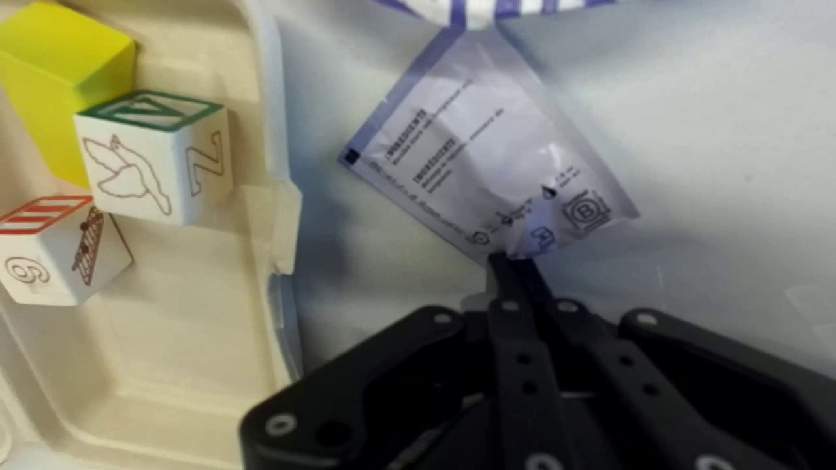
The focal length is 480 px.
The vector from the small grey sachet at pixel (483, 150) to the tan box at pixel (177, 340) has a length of 16.9 centimetres.
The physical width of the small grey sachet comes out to 7.8 centimetres.
